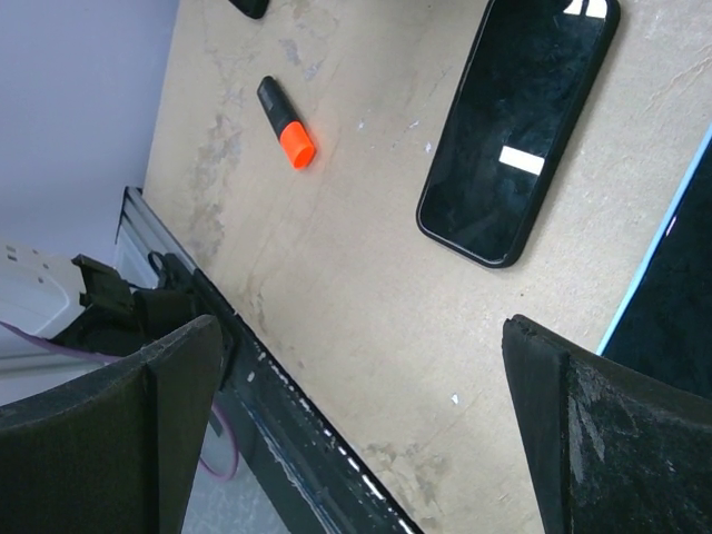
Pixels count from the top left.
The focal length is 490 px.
Please tell me the depth of the surface at (x=75, y=137) as seen from the camera. [centimetres]
Looks like 66.0 cm.

Order the surface at (x=651, y=138) and the surface at (x=6, y=35) by distance to the camera: which is closest?
The surface at (x=651, y=138) is closest.

what is distance of the surface at (x=206, y=108) to the camera
[centimetres]
It's 56.2 cm away.

How far off is the surface at (x=131, y=374) from whoever took this picture, in centimetres?
9.6 cm.

The surface at (x=131, y=374) and the surface at (x=75, y=137): distance, in centimetres?
68.5 cm or so.

I'd like the distance from the camera to the surface at (x=324, y=387). [centimetres]
The surface at (x=324, y=387) sits about 40.0 cm away.

depth from camera for the surface at (x=7, y=361)
[centimetres]
It's 75.6 cm away.

How far apart, point to point, are the surface at (x=6, y=35) and the surface at (x=7, y=361), in centimetres?
They're about 47.7 cm apart.

